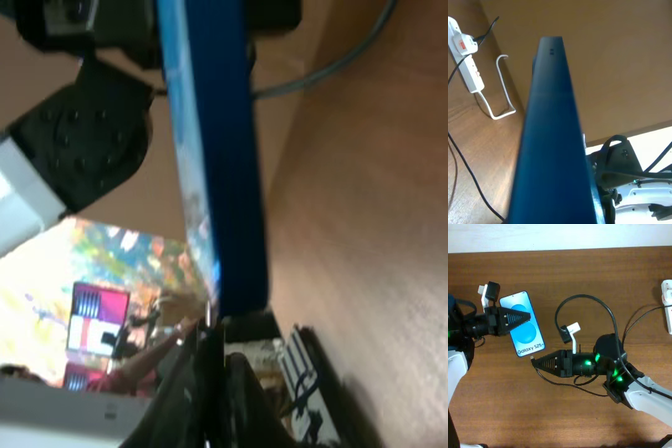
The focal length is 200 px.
1. which one is more distant the spot at (611,178) or the spot at (585,134)
spot at (585,134)
2. Give the depth of the spot at (634,71) relative to the camera. Report lengths in centimetres. Round it. Leave out the unit.
93
3. How far away does the spot at (600,86) sit from the point where this was shot? Report lengths in centimetres. Round it. Leave out the unit.
96
4. Is it the case that the spot at (466,163) is closer to the camera than the spot at (509,55)? Answer yes or no.
Yes.
